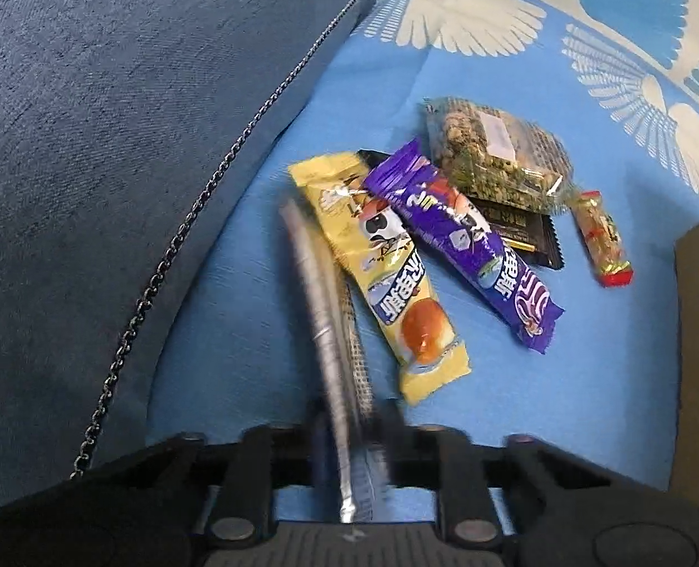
Could you estimate how much farther the spot at pixel [459, 13] is from the camera than the spot at pixel [18, 467]? Roughly 24.7 centimetres farther from the camera.
I need the depth offset of the spot at pixel [260, 285] relative to the spot at pixel [42, 278], please. Just about 10.5 centimetres.
How far away from the viewer does the spot at pixel [402, 6] sit? It's roughly 32.2 centimetres from the lens.
Checking: how far is the spot at pixel [670, 251] from my camera right now? Approximately 24.0 centimetres.
What's the range from the camera to the spot at pixel [208, 82]? The camera is 13.5 centimetres from the spot at pixel [208, 82].
How far from the spot at pixel [18, 467] is the spot at pixel [260, 285]? Somewhere around 13.2 centimetres.
